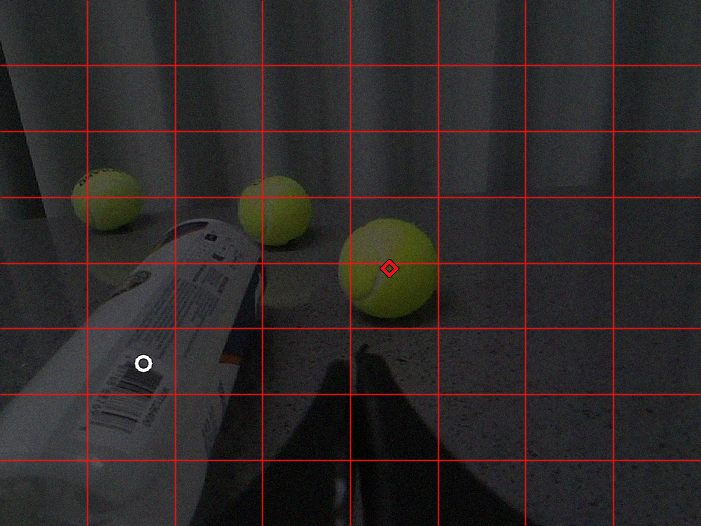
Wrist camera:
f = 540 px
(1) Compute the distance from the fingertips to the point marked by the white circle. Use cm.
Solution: 11.4
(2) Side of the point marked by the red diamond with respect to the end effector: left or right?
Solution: right
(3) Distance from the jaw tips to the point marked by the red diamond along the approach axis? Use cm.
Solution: 21.0
